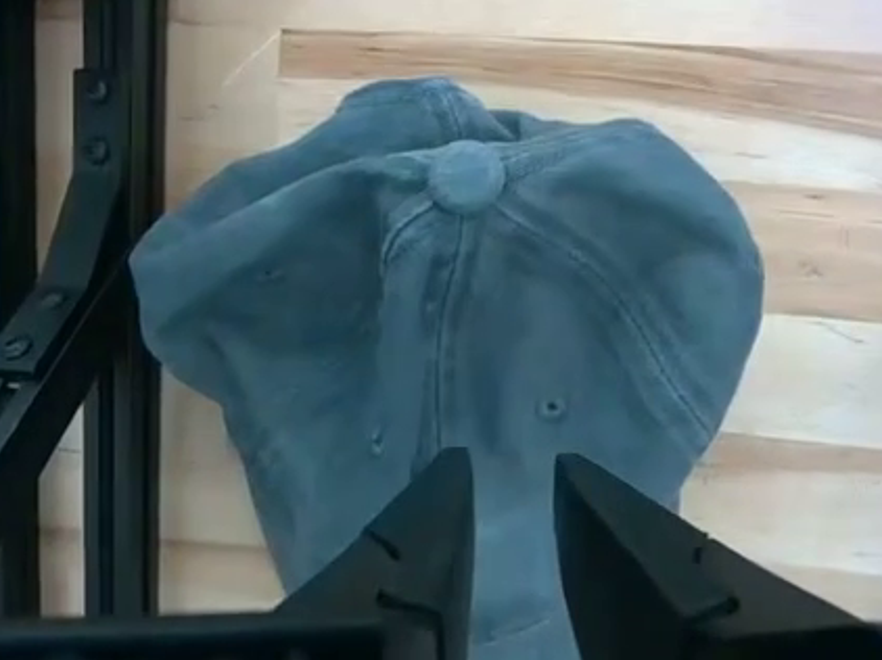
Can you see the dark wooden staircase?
No.
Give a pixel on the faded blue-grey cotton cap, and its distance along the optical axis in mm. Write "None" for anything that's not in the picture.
<471, 337>, 191 mm
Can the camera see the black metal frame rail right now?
Yes.
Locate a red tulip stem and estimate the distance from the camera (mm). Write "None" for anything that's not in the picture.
None
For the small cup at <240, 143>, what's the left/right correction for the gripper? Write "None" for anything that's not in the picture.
None
